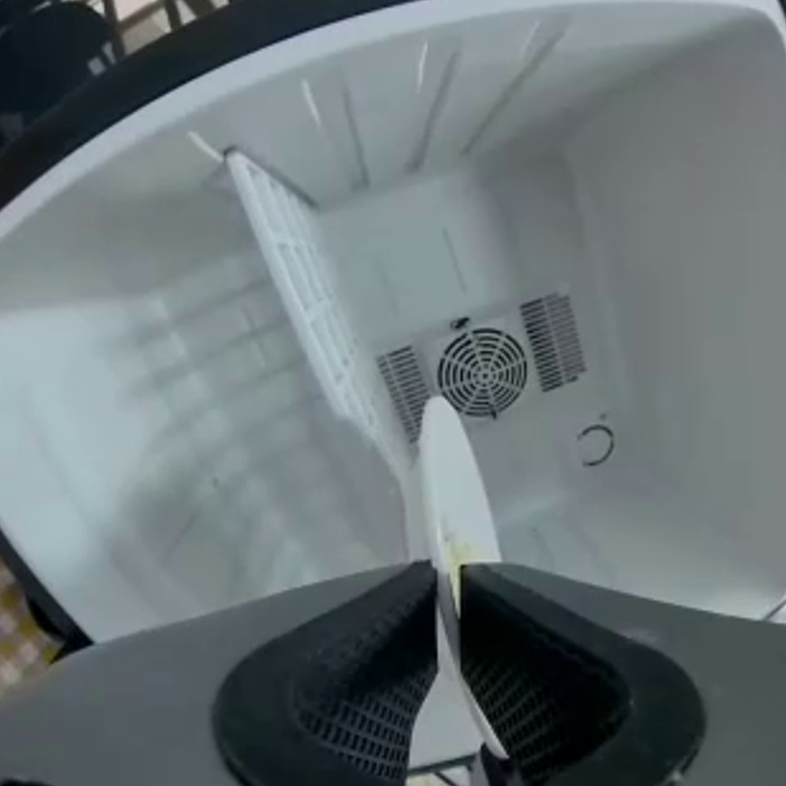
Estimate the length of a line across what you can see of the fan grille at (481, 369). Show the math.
Real size ~ 7.7 cm
Opposite edges: (452, 340), (512, 400)
Apparent size = sqrt((512 - 452)**2 + (400 - 340)**2) = 85 px
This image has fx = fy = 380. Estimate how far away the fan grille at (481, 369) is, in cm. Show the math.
Depth = focal length * real size / apparent size = 380 * 7.7 / 85 = 34.4 cm
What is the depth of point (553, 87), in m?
0.159
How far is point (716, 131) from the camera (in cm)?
14.9
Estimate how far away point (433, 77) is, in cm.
12.1
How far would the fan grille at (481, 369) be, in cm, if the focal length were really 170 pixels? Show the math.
Depth = focal length * real size / apparent size = 170 * 7.7 / 85 = 15.4 cm
